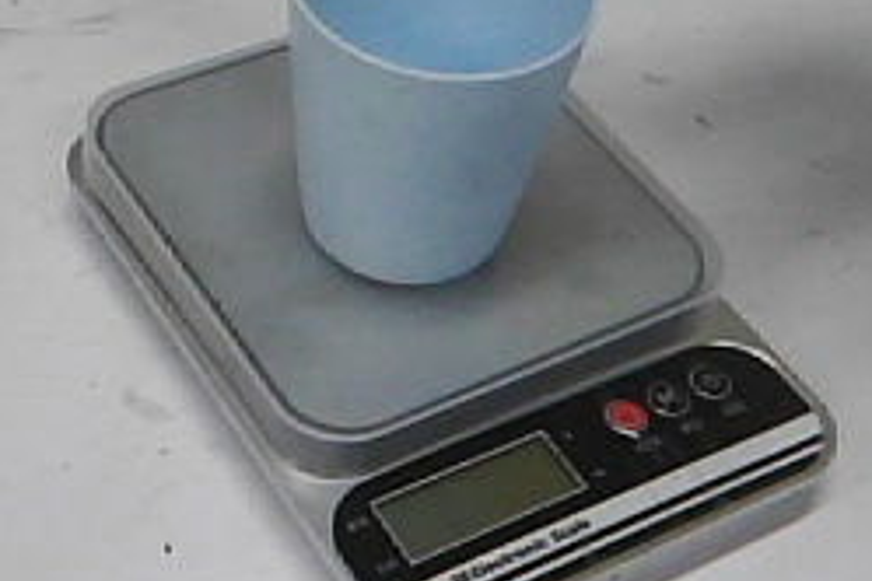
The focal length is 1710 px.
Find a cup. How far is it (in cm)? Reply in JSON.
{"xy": [439, 5], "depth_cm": 45.3}
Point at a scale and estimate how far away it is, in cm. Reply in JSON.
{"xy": [516, 442], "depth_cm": 44.7}
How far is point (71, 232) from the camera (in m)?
0.517
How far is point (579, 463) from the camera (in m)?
0.445
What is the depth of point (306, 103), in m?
0.427
